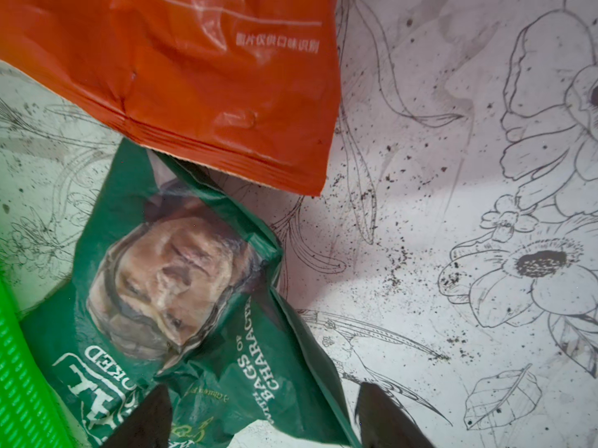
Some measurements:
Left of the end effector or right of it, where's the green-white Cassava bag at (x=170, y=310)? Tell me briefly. I'm going with left.
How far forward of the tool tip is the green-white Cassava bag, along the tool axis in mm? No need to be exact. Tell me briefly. The green-white Cassava bag: 54 mm.
